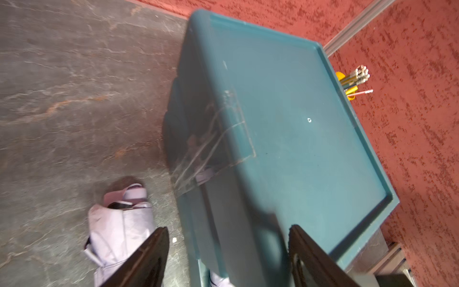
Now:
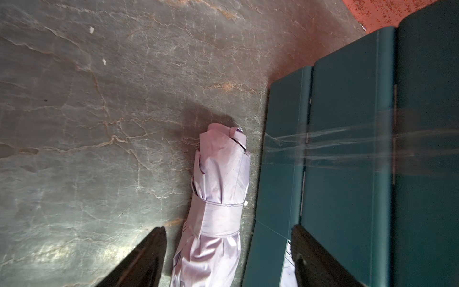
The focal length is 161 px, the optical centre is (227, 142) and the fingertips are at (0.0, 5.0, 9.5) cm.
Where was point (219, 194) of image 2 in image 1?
[112, 255]
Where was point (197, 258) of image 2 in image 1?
out of view
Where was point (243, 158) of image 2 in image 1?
[125, 215]
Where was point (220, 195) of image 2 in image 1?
[113, 256]
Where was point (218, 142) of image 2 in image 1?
[96, 215]
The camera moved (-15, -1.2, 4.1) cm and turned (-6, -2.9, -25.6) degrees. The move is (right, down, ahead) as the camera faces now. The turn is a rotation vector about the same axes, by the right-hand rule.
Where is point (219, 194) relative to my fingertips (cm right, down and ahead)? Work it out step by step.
In image 1: (112, 255)
Lens distortion: small
Corrected for the turn = (112, 255) rotated by (6, 2.9, 25.6) degrees = (98, 176)
Parallax in x = 98 - 219 = -121 px
Pixels from centre = 98 - 227 = -129 px
Depth = (focal length * move right - pixels from centre * move ahead) / parallax = (161 * (-15) - (-129) * 4.1) / (-121) = (-2415 - (-528.9)) / (-121) = -1886.1 / (-121) = 15.6 cm
Right of the camera: about -0.8 cm
Down from the camera: about 4.7 cm
From the fingertips = (right, down, depth) - fingertips = (-0.8, 4.7, 15.6) - (0.0, 5.0, 9.5) = (-0.8, -0.3, 6.1) cm
Would closing now pinch that exact spot? no
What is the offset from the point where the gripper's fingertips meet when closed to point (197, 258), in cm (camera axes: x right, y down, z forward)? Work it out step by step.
In image 1: out of view, so can't triangulate
Depth: about 14.5 cm
Right of the camera: about -2.7 cm
Down from the camera: about 9.8 cm
From the fingertips = (right, down, depth) - fingertips = (-2.7, 9.8, 14.5) - (0.0, 5.0, 9.5) = (-2.7, 4.8, 5.0) cm
Would closing now pinch that exact spot? no
